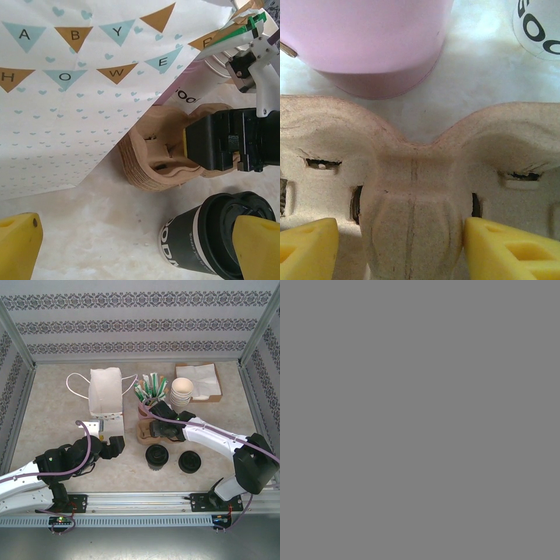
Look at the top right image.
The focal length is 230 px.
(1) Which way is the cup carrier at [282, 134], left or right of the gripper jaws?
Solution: Looks like left.
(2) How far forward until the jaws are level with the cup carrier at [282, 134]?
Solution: Roughly 1.7 centimetres.
